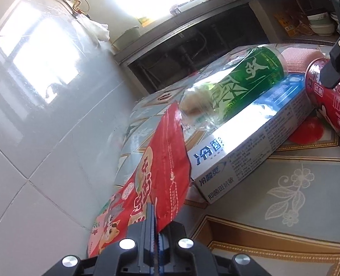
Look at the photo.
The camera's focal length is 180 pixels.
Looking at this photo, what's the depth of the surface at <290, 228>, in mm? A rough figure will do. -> 96
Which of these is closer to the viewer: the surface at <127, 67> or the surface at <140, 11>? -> surface at <127, 67>
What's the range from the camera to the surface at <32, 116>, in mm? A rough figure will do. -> 235
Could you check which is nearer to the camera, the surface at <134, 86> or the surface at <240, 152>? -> surface at <240, 152>
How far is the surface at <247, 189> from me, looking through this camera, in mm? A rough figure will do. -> 148
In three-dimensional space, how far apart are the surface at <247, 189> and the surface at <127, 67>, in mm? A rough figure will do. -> 1169
